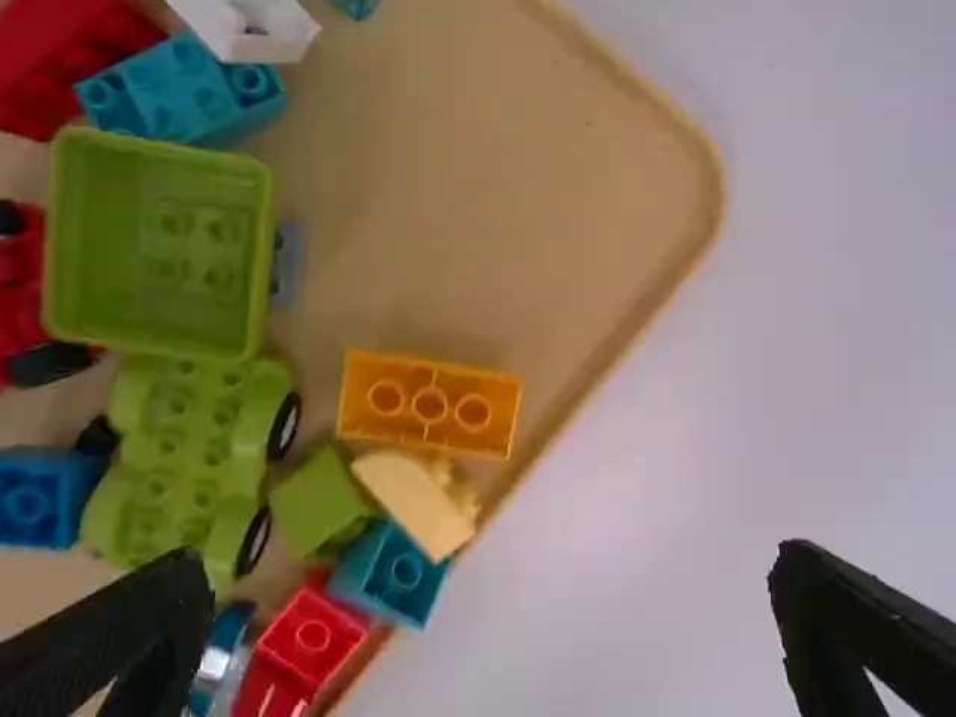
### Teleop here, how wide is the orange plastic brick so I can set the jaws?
Approximately 32 mm.

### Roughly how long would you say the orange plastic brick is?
Approximately 65 mm.

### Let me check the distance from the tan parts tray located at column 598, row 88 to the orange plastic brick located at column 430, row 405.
Approximately 137 mm.

